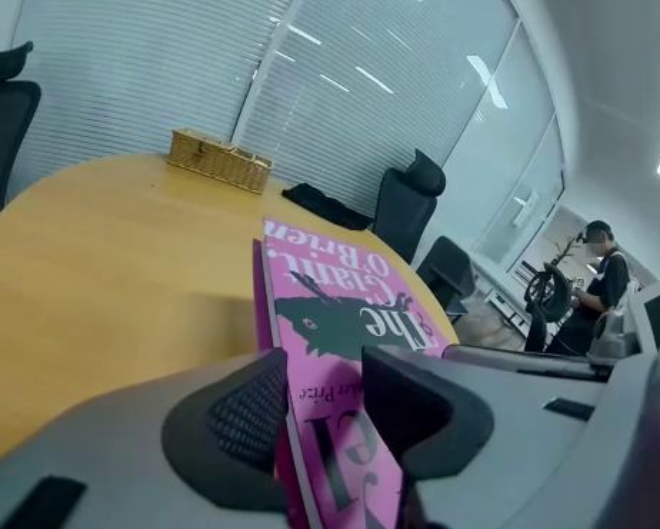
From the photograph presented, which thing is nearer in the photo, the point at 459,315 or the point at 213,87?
the point at 213,87

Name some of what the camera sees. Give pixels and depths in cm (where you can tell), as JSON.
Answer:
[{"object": "person", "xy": [596, 282]}, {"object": "book", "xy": [323, 310], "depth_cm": 13.8}]

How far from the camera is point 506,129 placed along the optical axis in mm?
1091

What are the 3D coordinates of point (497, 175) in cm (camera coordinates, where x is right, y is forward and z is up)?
(130.9, 135.3, 66.2)

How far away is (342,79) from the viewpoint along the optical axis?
0.657 m

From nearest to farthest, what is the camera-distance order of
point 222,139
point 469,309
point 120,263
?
point 120,263 → point 222,139 → point 469,309

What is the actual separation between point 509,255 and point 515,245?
171 millimetres

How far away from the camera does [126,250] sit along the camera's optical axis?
22.1 cm

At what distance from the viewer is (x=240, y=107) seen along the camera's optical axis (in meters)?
0.608

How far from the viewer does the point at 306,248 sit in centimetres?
16.2

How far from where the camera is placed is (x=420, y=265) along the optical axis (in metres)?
1.487

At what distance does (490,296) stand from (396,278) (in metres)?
4.225

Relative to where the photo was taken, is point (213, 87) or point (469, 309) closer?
point (213, 87)

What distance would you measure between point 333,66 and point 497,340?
10.931ft

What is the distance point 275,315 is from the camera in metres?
0.123

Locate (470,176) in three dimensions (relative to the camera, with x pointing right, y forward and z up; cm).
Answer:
(96.2, 125.1, 57.7)

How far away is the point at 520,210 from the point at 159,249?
113.69 inches

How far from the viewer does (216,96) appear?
21.62 inches
